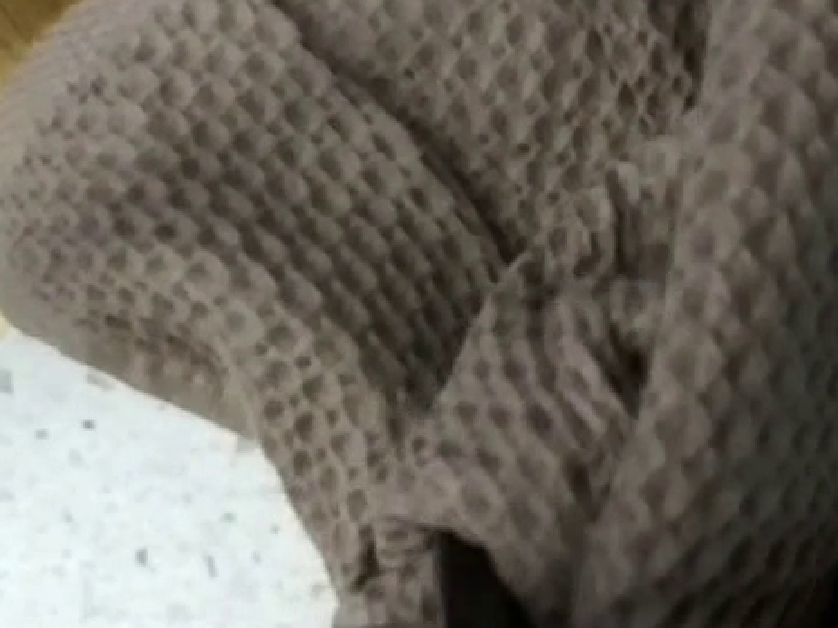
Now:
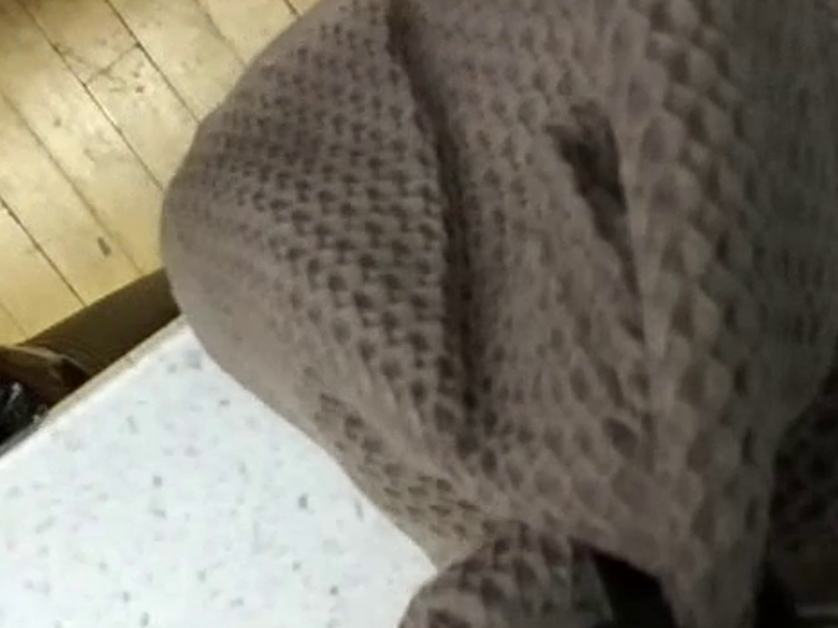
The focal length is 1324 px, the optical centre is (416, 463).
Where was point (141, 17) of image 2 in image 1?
hidden
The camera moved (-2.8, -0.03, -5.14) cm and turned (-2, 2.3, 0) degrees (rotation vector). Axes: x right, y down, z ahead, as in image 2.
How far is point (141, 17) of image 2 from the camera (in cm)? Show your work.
Match in image 1: hidden, so can't triangulate
Depth by eye ≈ 101.1 cm
